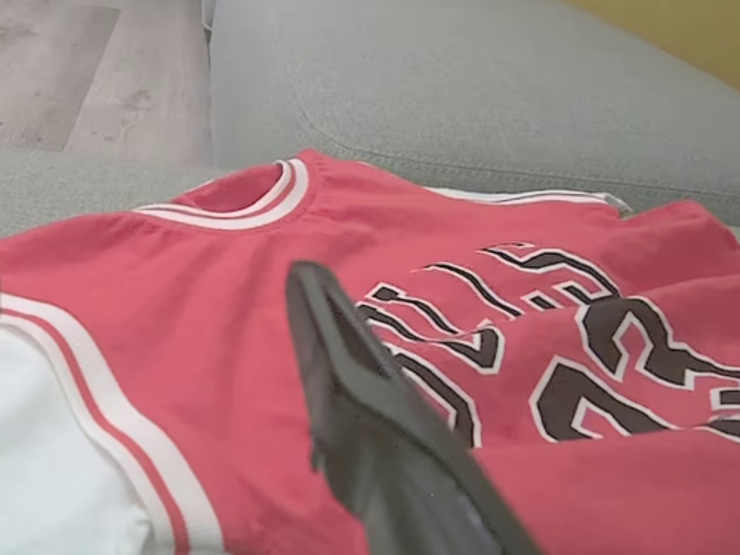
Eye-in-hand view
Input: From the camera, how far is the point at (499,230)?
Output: about 38.4 cm
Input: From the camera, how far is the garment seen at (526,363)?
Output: about 27.2 cm
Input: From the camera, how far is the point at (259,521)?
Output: about 19.3 cm
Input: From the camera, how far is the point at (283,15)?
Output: about 92.4 cm
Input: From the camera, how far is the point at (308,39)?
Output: about 81.1 cm
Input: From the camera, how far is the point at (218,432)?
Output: about 21.8 cm
